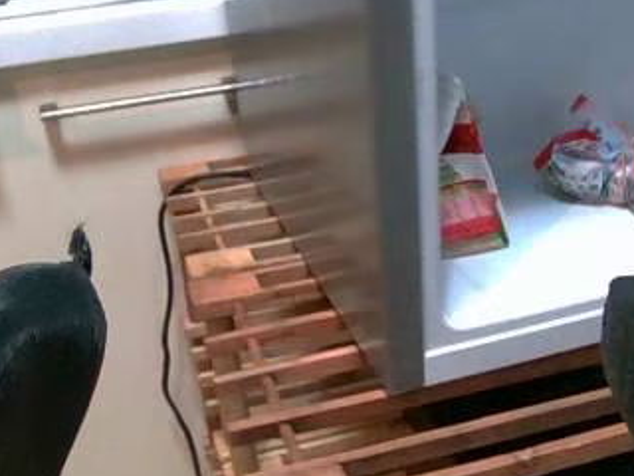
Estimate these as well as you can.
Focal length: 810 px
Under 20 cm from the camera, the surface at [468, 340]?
Nope.
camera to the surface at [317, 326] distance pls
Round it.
55 cm.
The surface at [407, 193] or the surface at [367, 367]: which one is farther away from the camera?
The surface at [367, 367].
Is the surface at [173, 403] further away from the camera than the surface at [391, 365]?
Yep.
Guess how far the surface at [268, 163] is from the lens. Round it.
70 cm.
